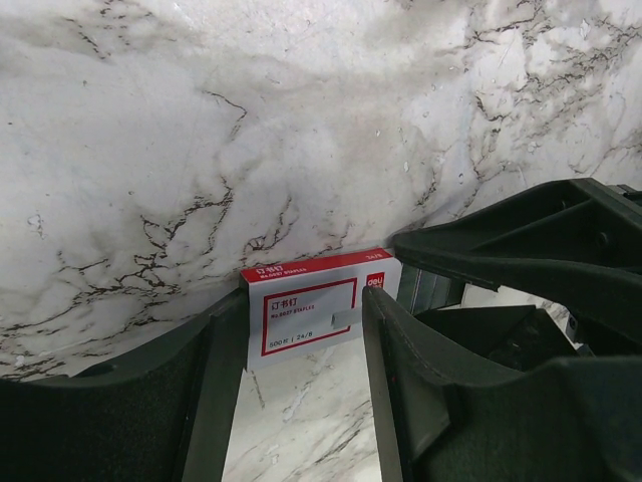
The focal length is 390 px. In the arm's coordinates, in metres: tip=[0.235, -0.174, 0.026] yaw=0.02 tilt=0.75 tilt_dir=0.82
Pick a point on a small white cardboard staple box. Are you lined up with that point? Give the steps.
Small white cardboard staple box: pixel (304, 301)
Going straight down, the gripper lands at: (299, 290)
Gap right in the image: about 0.002 m
Gap up in the image: about -0.006 m
Image right, in the arm's axes = (cos(yaw), sin(yaw)) = (cos(0.02), sin(0.02)) = (1.000, 0.020)
Image up, in the arm's axes = (-sin(yaw), cos(yaw)) = (-0.020, 1.000)
Move = gap right * image right + gap up * image up = 0.002 * (1.000, 0.020) + (-0.006) * (-0.020, 1.000) = (0.002, -0.006) m
Goal = tip + move = (0.235, -0.174) + (0.002, -0.006) = (0.237, -0.180) m
Length of the move = sqrt(0.002^2 + (-0.006)^2) = 0.006 m
Lined up (within 0.02 m)? 0.006 < 0.02, so yes
